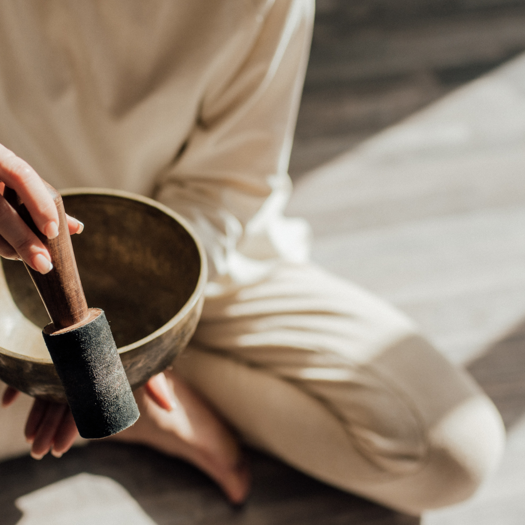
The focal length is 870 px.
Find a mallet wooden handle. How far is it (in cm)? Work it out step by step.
Pixel: (62, 271)
Endpoints: (46, 184), (73, 323)
Size in pixels = sqrt((73 - 46)^2 + (323 - 184)^2) = 142 px
Physical size ≈ 10.2 cm
Distance from the camera = focal length * physical size / size in pixels = 870 * 10.2 / 142 = 62.5 cm
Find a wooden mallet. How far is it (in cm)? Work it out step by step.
Pixel: (79, 337)
Endpoints: (10, 188), (111, 434)
Size in pixels = sqrt((111 - 10)^2 + (434 - 188)^2) = 266 px
Physical size ≈ 19.1 cm
Distance from the camera = focal length * physical size / size in pixels = 870 * 19.1 / 266 = 62.5 cm
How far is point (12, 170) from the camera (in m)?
0.58
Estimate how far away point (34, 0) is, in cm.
80.5
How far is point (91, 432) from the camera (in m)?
0.64
